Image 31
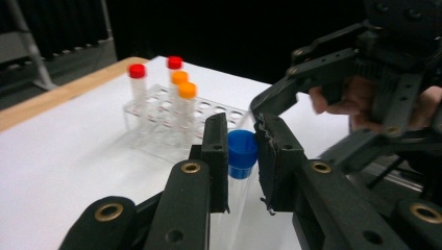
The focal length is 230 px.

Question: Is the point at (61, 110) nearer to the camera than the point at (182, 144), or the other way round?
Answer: The point at (182, 144)

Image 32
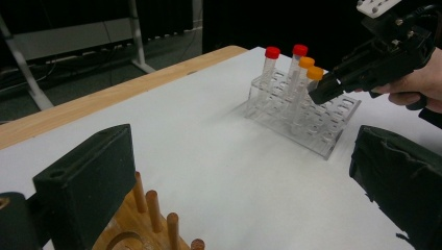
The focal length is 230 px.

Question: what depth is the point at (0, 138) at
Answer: ~35.7 centimeters

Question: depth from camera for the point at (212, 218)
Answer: ~25.8 centimeters

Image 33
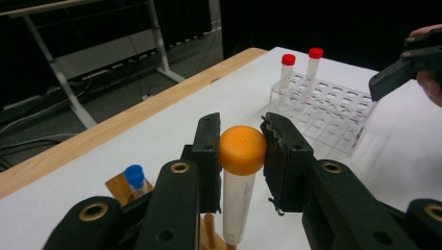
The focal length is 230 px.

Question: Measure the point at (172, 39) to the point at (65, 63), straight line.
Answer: ~118.4 centimeters

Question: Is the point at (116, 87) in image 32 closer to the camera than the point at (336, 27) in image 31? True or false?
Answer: True

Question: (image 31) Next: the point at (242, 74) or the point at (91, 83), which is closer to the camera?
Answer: The point at (91, 83)

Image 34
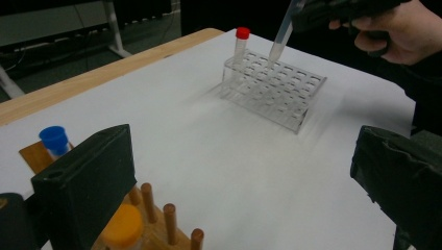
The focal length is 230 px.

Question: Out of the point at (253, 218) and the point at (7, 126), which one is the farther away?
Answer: The point at (7, 126)

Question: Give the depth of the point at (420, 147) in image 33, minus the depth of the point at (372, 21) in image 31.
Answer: 19.4 centimeters

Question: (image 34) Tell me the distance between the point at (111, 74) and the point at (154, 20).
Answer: ~232.1 centimeters

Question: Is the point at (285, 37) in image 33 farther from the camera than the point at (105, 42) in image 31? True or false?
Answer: False

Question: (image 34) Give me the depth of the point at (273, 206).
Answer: ~26.9 centimeters

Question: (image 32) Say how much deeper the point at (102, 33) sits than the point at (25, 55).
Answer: ~22.4 centimeters

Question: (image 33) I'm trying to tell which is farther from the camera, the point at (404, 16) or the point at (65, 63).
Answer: The point at (65, 63)

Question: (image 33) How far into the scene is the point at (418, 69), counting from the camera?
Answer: ~20.6 centimeters

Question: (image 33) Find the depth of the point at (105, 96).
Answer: ~178.8 centimeters

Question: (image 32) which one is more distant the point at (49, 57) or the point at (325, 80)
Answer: The point at (49, 57)

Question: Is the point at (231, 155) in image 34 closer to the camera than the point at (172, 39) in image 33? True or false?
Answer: True

